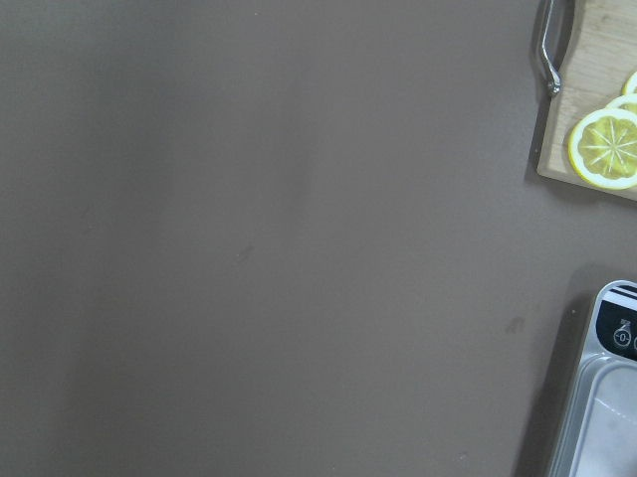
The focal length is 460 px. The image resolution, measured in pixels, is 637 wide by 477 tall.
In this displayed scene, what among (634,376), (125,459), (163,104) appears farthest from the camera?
(163,104)

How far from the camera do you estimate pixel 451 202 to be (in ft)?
1.122

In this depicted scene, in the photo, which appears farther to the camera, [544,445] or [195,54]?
[195,54]

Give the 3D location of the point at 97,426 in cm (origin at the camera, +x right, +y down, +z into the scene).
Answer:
(-15.6, 13.0, 32.4)

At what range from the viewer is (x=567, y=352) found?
0.331 m

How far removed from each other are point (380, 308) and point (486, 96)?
0.587 ft

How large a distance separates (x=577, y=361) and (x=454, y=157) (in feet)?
0.541

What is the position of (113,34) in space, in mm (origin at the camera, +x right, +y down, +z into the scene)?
(-157, -159, 354)

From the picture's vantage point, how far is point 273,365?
0.329 meters

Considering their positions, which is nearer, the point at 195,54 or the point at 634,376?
the point at 634,376

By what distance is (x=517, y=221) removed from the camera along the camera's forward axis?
34.1cm

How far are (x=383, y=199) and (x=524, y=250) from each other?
109 mm

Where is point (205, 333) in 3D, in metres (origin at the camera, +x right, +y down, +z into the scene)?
(-0.081, 0.066, 0.331)

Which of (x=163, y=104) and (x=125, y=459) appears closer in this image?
(x=125, y=459)

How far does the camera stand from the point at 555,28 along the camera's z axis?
0.357 m

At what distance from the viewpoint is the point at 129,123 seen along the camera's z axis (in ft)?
1.138

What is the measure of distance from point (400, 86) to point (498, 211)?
11.8cm

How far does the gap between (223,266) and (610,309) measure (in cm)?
27.0

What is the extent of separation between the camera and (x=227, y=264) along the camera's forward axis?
13.24 inches

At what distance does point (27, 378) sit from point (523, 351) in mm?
353

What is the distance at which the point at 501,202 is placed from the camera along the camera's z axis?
342 millimetres

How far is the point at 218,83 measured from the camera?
350 mm

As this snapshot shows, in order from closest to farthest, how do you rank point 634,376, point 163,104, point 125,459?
point 634,376 → point 125,459 → point 163,104
